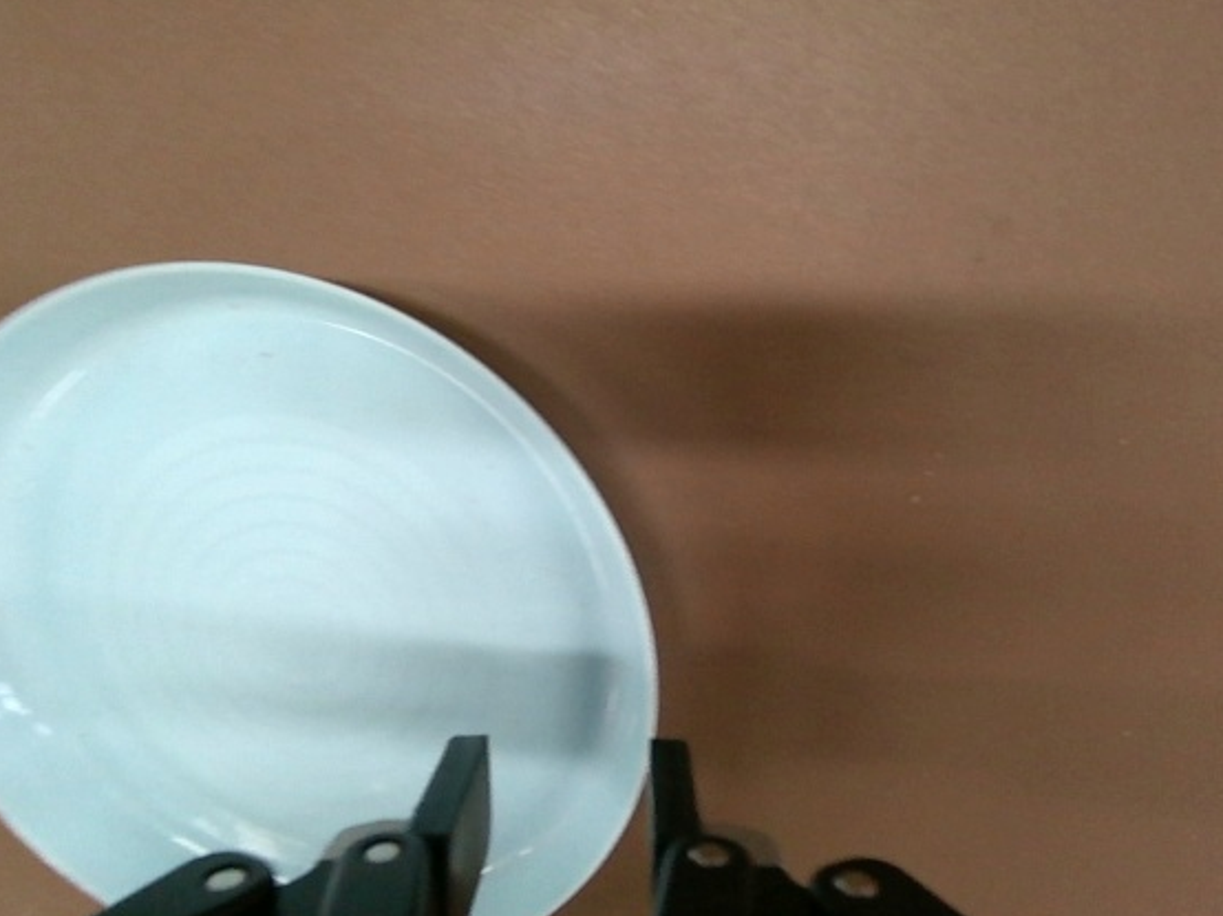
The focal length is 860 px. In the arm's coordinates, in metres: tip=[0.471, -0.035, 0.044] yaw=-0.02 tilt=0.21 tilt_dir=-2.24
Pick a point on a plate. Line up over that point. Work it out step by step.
Plate: pixel (252, 544)
Going straight down, the gripper lands at: (602, 686)
Offset right in the picture ≈ -0.087 m
Offset up in the picture ≈ 0.032 m
Picture right, in the arm's axes = (cos(yaw), sin(yaw)) = (cos(-0.02), sin(-0.02)) = (1.000, -0.020)
Picture up, in the arm's axes = (-sin(yaw), cos(yaw)) = (0.020, 1.000)
Move = offset right × picture right + offset up × picture up = -0.087 × (1.000, -0.020) + 0.032 × (0.020, 1.000) = (-0.086, 0.034) m
Goal = tip + move = (0.471, -0.035) + (-0.086, 0.034) = (0.385, -0.001) m
Distance to move = √((-0.086)² + 0.034²) = 0.092 m
Lined up to begin with (within 0.02 m)? 0.092 ≥ 0.02, so no
